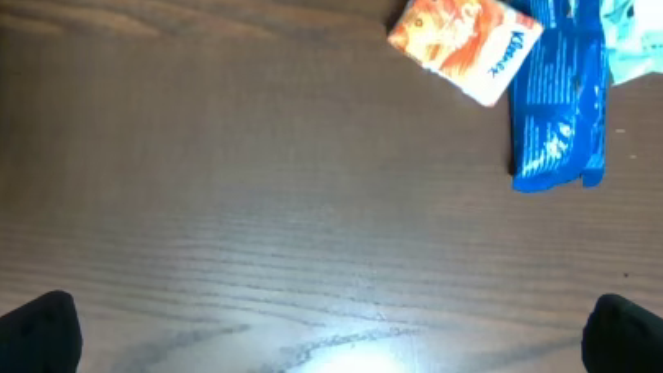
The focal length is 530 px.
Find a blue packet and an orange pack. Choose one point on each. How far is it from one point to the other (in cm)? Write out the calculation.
Blue packet: pixel (559, 92), depth ≈ 29.7 cm
Orange pack: pixel (467, 36), depth ≈ 31.2 cm
Difference in the image plane ≈ 5.9 cm
Depth difference = 31.2 - 29.7 = 1.5 cm
Straight-line distance = √(difference in the image plane² + depth difference²) = √(5.9² + 1.5²) = 6.1 cm
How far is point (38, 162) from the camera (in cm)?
33.3
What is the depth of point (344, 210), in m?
0.33
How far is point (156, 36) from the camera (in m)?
0.33
